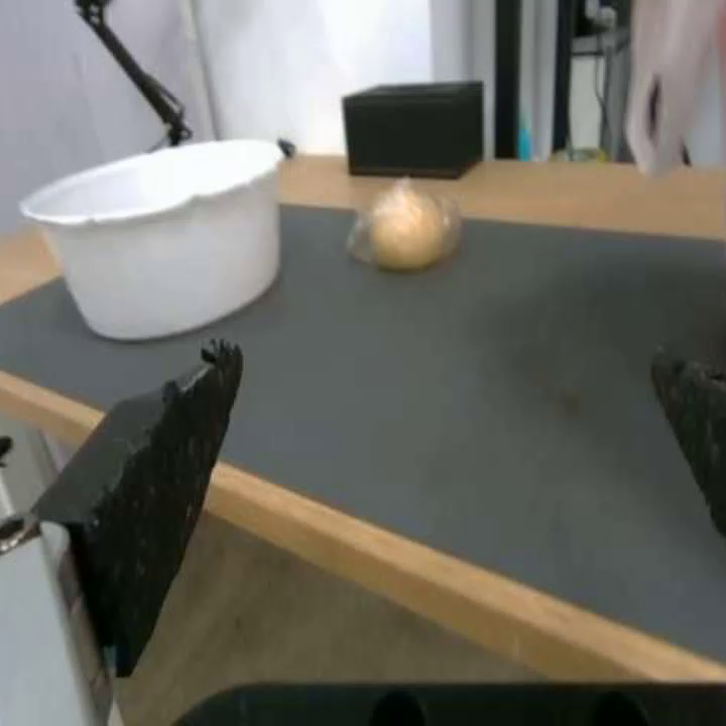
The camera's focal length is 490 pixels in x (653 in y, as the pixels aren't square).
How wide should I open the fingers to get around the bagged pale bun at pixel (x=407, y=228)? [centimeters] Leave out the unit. 9.4
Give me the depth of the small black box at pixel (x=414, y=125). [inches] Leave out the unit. 29.3
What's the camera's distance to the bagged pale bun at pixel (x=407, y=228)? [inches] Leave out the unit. 19.2
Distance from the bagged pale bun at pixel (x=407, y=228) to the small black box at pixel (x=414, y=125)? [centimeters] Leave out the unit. 30.9
